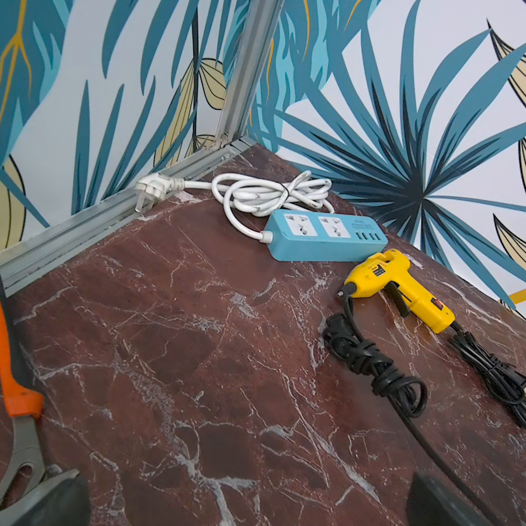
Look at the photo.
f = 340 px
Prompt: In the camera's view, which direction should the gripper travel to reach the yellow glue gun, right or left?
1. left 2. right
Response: 2

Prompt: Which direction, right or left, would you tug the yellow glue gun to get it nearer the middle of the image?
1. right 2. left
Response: 2

